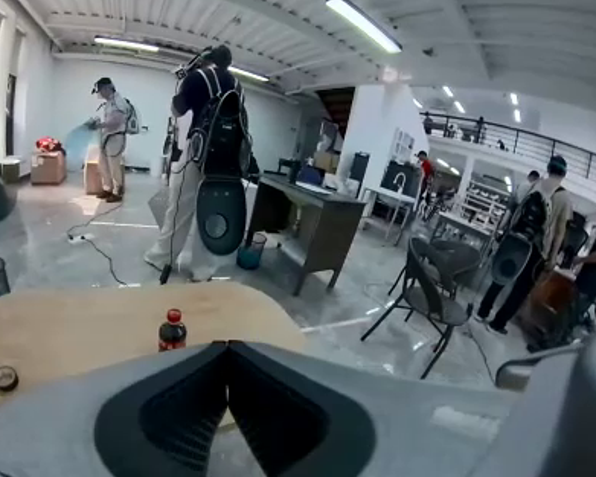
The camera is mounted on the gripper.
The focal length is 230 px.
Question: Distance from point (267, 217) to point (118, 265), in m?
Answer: 1.36 m

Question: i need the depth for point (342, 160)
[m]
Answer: 4.73 m

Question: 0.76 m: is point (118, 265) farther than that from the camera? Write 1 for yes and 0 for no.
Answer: 1

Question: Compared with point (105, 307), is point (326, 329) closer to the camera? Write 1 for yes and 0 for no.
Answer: 0

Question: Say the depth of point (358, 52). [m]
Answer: 3.23 m

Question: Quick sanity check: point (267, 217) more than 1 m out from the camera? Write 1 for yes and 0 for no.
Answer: 1

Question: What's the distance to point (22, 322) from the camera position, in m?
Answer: 0.30 m

